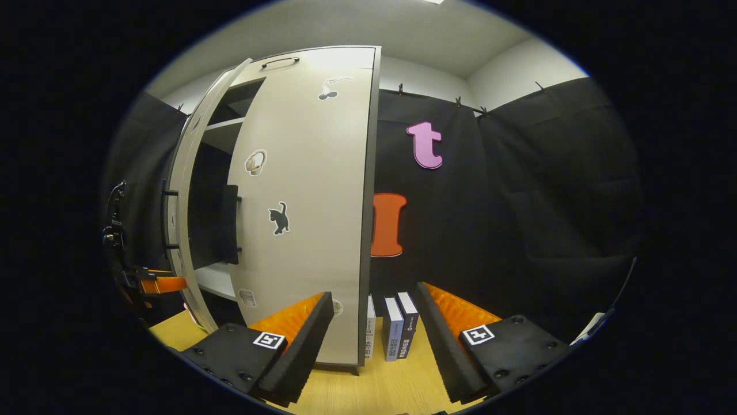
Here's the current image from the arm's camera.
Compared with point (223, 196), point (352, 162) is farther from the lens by 8.4 cm.
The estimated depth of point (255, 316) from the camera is 28.5 cm.
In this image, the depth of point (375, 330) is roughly 66.0 cm.
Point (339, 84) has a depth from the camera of 30.4 cm.
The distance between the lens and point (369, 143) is 31.8 cm.
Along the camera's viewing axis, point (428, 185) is 81.1 cm out.
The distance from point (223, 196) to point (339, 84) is 34.1 cm.
